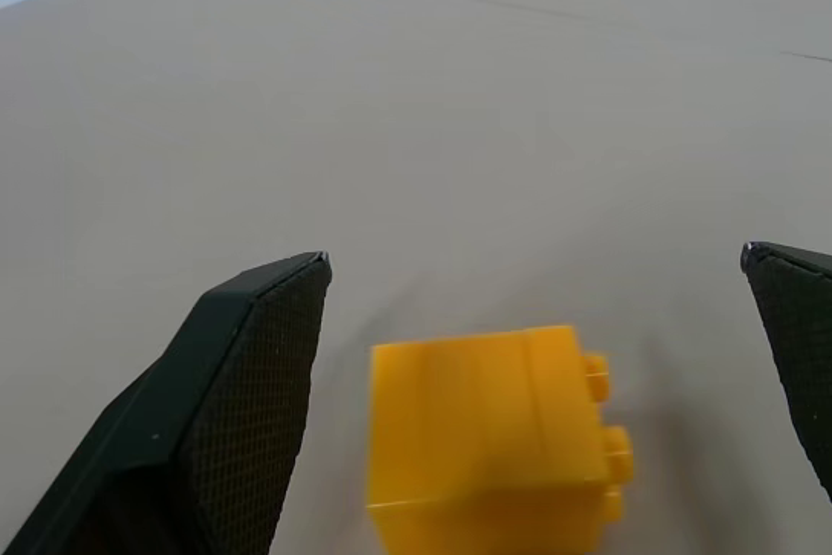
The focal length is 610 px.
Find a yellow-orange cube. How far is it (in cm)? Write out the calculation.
Position in the image: (493, 447)
Edges: (369, 465), (629, 437)
Apparent size = √((629 - 369)² + (465 - 437)²) = 262 px
Physical size ≈ 4.6 cm
Distance from the camera = focal length · physical size / apparent size = 610 · 4.6 / 262 = 10.7 cm
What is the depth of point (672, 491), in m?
0.119
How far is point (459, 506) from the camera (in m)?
0.096
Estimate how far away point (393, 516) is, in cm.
9.5
